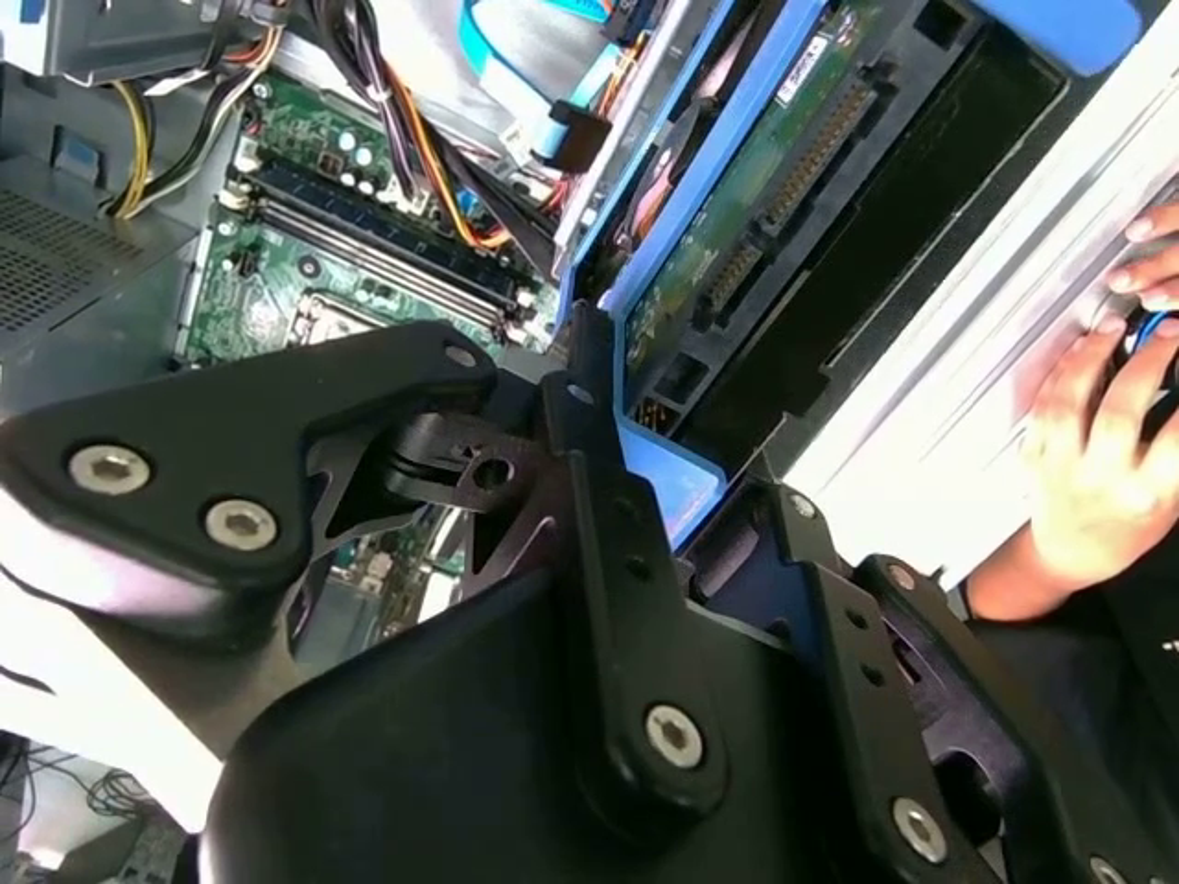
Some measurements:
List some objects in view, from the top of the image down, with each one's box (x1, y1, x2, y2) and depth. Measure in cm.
1. blue flat cable: [459, 0, 621, 158], 17.3 cm
2. multicolored wire bundle: [311, 0, 512, 249], 26.6 cm
3. multicolored wire bundle: [107, 28, 282, 219], 34.3 cm
4. green circuit board: [254, 74, 431, 215], 34.2 cm
5. green motherboard: [177, 76, 558, 637], 36.3 cm
6. green circuit board: [184, 208, 501, 365], 38.5 cm

